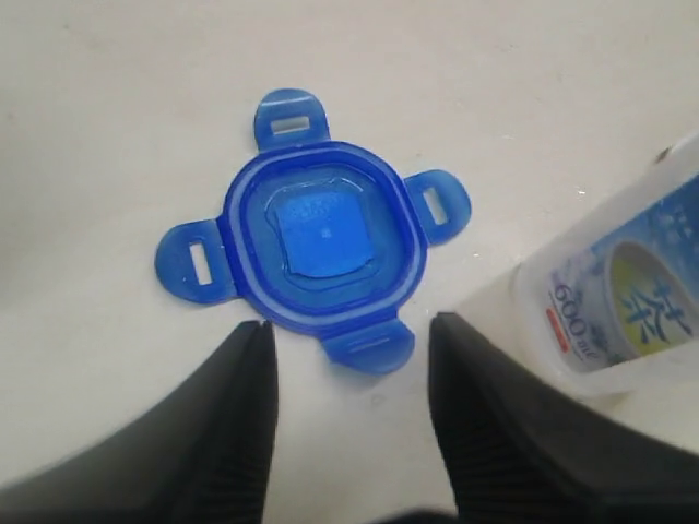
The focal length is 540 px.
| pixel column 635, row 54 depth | 318 millimeters |
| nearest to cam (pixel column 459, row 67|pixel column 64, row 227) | Pixel column 64, row 227 |
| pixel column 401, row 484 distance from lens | 194 millimeters |
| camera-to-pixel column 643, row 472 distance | 63 millimeters |
